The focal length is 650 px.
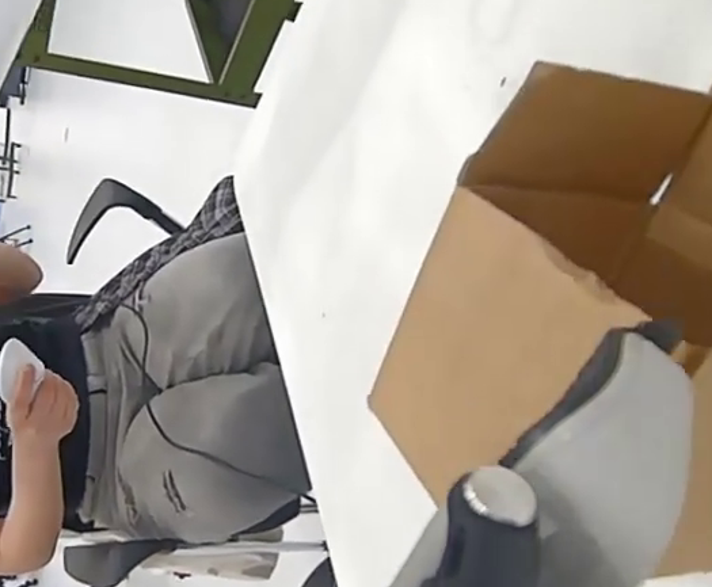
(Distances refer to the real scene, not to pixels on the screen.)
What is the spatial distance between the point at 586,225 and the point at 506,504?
0.541 ft

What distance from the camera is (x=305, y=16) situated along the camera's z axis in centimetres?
45.2

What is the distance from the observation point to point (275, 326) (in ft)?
1.555

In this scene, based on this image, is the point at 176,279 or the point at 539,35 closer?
the point at 539,35

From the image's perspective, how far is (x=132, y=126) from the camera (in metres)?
2.985

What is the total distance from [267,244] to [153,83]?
515 millimetres

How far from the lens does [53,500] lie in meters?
0.735

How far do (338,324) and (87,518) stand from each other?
59.5 centimetres

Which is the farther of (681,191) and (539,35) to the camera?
(539,35)

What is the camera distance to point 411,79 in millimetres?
354

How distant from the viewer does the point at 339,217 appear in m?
0.406

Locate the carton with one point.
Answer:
(541, 293)

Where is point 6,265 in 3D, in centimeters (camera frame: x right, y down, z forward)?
(-48.5, -4.2, 81.6)

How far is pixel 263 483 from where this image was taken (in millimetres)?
688

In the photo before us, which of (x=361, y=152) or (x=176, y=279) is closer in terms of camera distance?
(x=361, y=152)

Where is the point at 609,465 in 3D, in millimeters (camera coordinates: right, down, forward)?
(29, 20, 86)

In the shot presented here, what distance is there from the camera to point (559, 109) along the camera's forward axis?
0.199 m

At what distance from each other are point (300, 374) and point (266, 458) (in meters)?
0.264
